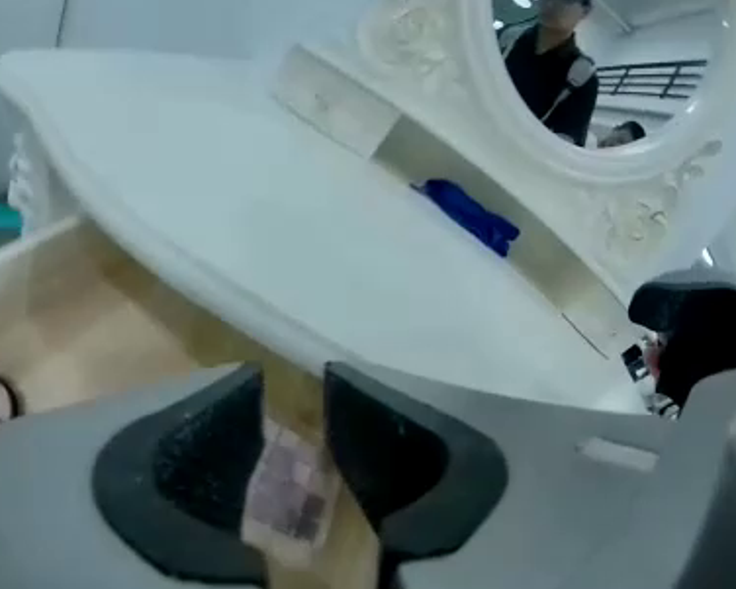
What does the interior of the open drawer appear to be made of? It appears to be wood.
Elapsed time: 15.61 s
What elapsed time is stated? 15.61 s
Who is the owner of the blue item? The photo does not reveal who owns it.
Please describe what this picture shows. The picture shows a white vanity table with an open drawer, a blue item near an ornate mirror reflecting people, and dark gripper jaws in the foreground.
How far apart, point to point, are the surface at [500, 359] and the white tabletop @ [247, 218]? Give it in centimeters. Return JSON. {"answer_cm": 22.3}
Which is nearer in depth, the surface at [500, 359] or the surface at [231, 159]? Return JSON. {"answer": "surface at [231, 159]"}
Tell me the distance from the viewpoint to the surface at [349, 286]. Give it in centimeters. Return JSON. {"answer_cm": 18.4}
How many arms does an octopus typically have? Eight arms.
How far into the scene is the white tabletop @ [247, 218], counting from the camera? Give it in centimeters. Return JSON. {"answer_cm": 16.1}
